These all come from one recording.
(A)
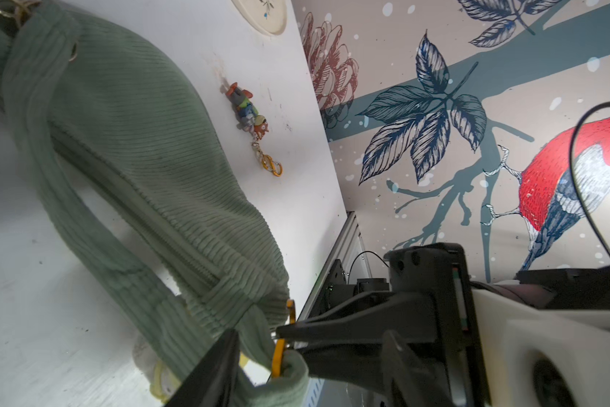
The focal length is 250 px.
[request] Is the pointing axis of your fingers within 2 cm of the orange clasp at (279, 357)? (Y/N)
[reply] N.
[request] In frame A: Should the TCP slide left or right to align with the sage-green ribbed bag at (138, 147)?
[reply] left
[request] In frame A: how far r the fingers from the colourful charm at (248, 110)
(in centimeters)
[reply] 31.5
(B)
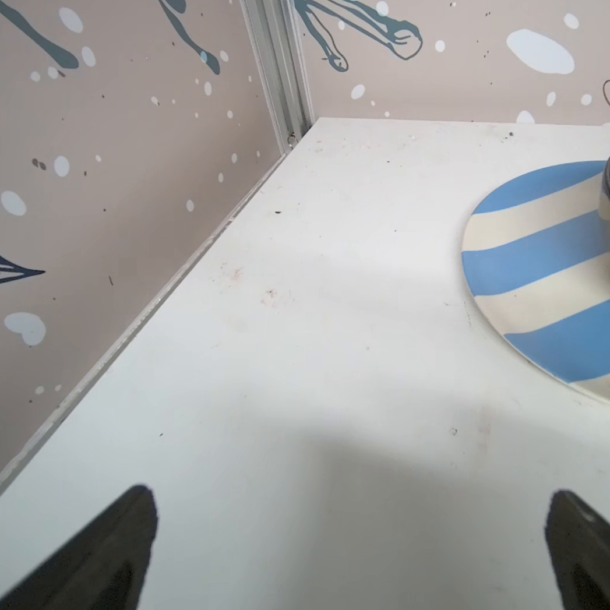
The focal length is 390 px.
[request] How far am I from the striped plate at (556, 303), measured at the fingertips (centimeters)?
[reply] 17.5
